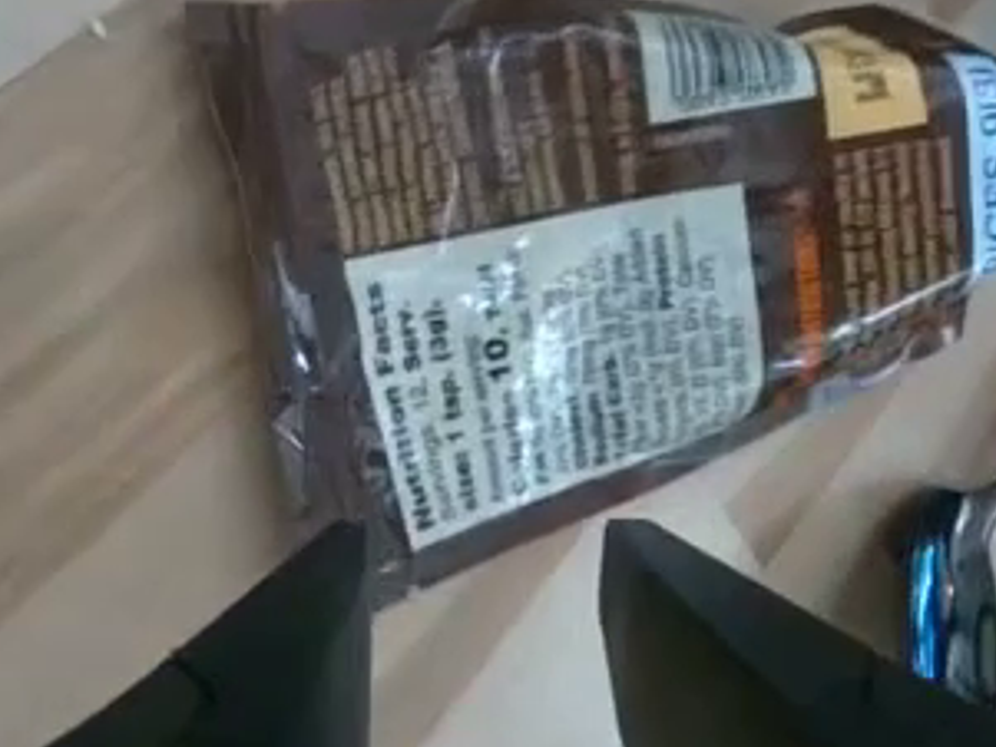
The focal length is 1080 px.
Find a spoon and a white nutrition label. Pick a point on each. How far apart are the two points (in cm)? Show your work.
Spoon: pixel (944, 523), depth ≈ 20.2 cm
White nutrition label: pixel (564, 352), depth ≈ 15.8 cm
Difference across the image ≈ 8.5 cm
Depth difference = 20.2 − 15.8 = 4.4 cm
Total distance = √(difference across the image² + depth difference²) = √(8.5² + 4.4²) = 9.6 cm
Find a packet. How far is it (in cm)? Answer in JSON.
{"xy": [630, 219], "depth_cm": 15.7}
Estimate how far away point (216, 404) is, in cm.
13.5
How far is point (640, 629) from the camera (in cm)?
9.4
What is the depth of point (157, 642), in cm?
13.3
